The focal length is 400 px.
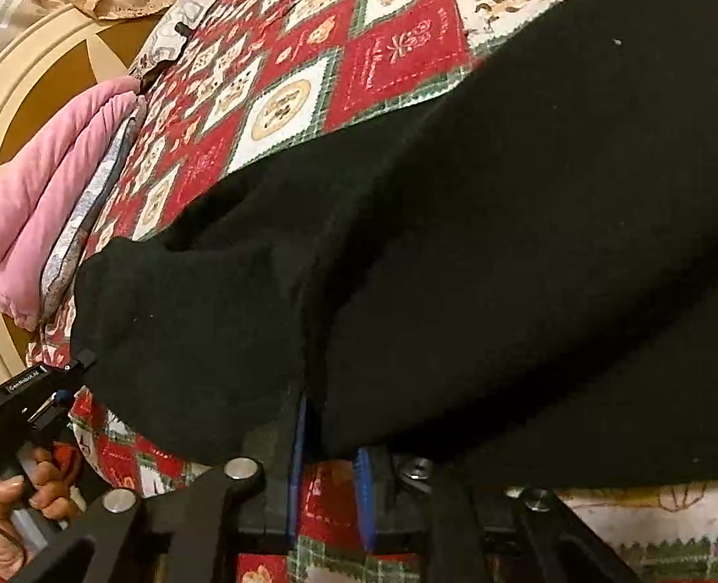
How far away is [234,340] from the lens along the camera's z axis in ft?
0.532

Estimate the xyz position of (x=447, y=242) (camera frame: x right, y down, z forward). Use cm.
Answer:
(2.2, -1.2, 9.6)

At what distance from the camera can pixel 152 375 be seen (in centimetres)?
20.7

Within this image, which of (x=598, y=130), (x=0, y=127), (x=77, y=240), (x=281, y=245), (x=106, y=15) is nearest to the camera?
(x=598, y=130)

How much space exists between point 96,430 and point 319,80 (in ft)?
1.214

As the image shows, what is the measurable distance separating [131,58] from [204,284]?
142.4cm

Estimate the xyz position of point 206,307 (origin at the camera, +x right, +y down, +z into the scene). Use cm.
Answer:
(-7.3, 0.8, 18.1)

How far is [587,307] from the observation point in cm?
7.6

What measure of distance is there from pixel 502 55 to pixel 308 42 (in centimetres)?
23.5

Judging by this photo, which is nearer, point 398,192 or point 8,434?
point 398,192

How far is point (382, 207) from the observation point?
10.4 cm

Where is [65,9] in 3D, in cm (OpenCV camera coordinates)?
(-100.7, -101.1, 83.9)

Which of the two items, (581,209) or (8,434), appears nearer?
(581,209)

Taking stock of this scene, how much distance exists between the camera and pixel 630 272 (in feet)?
0.227

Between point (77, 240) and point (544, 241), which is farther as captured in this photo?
point (77, 240)

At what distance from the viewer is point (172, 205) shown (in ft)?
1.026

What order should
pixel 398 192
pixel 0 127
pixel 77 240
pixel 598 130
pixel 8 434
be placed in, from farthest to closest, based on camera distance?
pixel 0 127
pixel 77 240
pixel 8 434
pixel 398 192
pixel 598 130

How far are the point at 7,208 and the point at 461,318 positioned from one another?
794mm

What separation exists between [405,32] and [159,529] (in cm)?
25.0

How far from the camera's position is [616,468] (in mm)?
75

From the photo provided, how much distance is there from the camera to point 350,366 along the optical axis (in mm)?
109

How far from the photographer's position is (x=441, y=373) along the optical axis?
0.305ft

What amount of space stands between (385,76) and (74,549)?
8.89 inches
